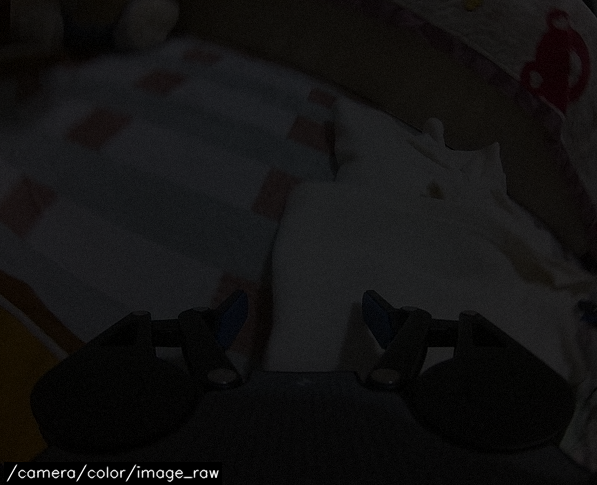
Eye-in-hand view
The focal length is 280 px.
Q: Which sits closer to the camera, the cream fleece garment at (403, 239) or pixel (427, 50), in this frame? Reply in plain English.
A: Between pixel (427, 50) and the cream fleece garment at (403, 239), the nearer to the camera turns out to be the cream fleece garment at (403, 239).
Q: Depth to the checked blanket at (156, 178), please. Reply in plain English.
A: The checked blanket at (156, 178) appears at a camera distance of 0.227 m.
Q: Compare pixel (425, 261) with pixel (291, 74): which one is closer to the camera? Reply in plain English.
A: Out of pixel (425, 261) and pixel (291, 74), closest to the camera is pixel (425, 261).
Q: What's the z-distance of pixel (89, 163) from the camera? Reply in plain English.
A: From where the picture was taken, pixel (89, 163) is about 0.209 m away.
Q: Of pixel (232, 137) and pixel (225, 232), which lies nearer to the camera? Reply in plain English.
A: Looking at pixel (232, 137) and pixel (225, 232), what sits nearer the lens is pixel (225, 232).
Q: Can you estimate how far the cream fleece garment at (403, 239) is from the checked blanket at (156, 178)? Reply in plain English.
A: The distance from the checked blanket at (156, 178) to the cream fleece garment at (403, 239) is 0.223 m.
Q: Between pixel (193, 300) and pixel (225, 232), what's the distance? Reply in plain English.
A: distance from pixel (193, 300) to pixel (225, 232) is roughly 0.064 m
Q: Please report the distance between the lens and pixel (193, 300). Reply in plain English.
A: Seen from the camera, pixel (193, 300) lies at a depth of 0.179 m.
